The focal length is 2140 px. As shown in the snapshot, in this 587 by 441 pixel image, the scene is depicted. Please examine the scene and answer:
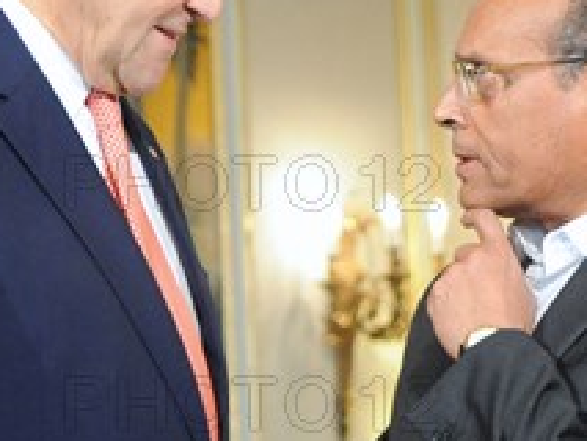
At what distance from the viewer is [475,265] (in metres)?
2.52

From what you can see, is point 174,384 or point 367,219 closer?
point 174,384

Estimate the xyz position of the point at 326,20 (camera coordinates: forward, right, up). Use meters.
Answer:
(7.65, 0.12, 0.71)

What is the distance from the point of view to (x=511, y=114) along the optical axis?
2637 mm

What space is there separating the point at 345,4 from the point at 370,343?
1.24 meters

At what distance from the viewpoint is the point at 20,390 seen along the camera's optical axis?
2.29 meters

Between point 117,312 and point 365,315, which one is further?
point 365,315

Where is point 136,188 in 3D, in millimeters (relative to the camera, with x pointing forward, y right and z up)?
(2605, -190, 38)

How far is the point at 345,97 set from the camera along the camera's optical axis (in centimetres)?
771

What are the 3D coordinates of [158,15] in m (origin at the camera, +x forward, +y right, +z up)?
(2.48, -0.16, 0.24)

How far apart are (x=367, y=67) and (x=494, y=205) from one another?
5.25 metres

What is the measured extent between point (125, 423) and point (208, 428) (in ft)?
0.45

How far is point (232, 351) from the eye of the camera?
6.90 metres

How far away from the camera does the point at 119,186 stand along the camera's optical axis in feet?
8.29

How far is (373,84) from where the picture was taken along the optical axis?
7904mm

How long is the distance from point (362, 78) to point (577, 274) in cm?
530

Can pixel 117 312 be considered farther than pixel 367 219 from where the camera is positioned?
No

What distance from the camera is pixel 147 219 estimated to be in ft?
8.47

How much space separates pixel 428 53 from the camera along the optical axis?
8.14 meters

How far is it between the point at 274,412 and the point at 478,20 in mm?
4458

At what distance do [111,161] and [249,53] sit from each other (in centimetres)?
464
